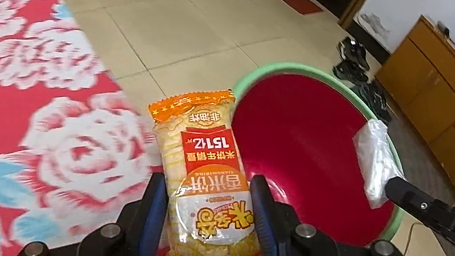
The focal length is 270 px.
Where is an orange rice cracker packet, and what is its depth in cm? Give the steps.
Pixel: (204, 173)
Opposite edges: (167, 192), (249, 187)
Size in the image = √((249 - 167)² + (192 - 187)²) = 82 px
Actual size ≈ 3.6 cm
Depth = focal length · actual size / size in the image = 270 · 3.6 / 82 = 11.9 cm
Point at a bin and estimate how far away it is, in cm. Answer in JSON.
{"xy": [302, 138], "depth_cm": 41.8}
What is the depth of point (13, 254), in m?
0.11
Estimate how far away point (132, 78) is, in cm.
96.8
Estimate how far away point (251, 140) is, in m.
0.44
